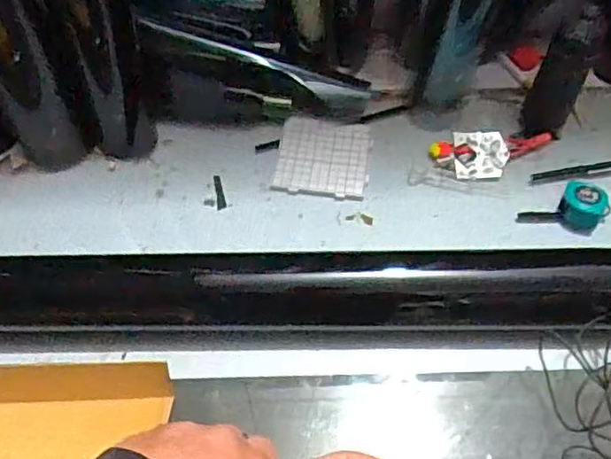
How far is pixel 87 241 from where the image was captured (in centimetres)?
94.9

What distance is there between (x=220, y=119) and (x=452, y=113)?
38.2 centimetres

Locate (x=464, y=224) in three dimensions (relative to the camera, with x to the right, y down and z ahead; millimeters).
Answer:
(245, -8, 944)

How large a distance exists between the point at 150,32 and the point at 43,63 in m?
0.157

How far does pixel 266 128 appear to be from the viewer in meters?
1.021

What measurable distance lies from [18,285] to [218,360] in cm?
35.7

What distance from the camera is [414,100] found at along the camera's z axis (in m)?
1.051

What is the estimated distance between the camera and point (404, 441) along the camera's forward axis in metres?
0.765

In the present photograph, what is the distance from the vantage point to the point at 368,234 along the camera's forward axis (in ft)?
3.035

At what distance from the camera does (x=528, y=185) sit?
0.959 meters

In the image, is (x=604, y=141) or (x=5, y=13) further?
(x=604, y=141)

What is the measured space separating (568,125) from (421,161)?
254 mm

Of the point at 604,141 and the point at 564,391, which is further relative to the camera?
the point at 604,141

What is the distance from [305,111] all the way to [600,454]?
0.655 meters

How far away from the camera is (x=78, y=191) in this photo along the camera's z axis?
97.0cm

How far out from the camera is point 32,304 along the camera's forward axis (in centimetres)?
95.3

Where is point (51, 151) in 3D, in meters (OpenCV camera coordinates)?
(-0.399, -0.122, 0.964)

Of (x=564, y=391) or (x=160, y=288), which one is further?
(x=160, y=288)

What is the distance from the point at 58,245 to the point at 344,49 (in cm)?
56.3

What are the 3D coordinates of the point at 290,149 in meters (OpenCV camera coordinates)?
(-0.025, -0.130, 0.991)

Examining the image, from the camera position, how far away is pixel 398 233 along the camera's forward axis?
0.930m
